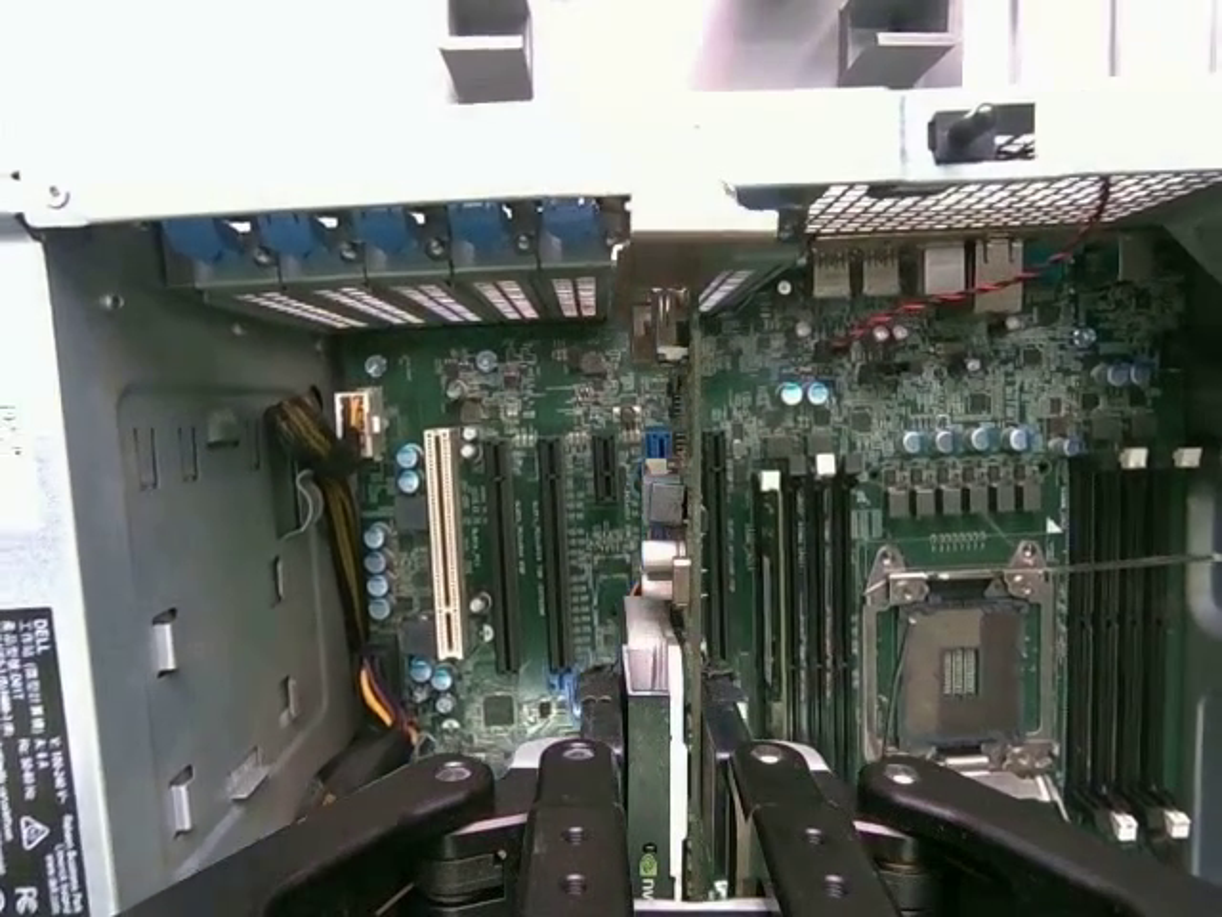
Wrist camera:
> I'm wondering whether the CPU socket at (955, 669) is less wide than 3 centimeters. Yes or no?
No
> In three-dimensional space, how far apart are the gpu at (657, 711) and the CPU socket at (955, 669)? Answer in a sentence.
A string stretched from the gpu at (657, 711) to the CPU socket at (955, 669) would measure 21 centimeters.
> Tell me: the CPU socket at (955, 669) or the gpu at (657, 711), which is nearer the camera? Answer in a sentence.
Measured from the camera, the closer of the CPU socket at (955, 669) and the gpu at (657, 711) is the gpu.
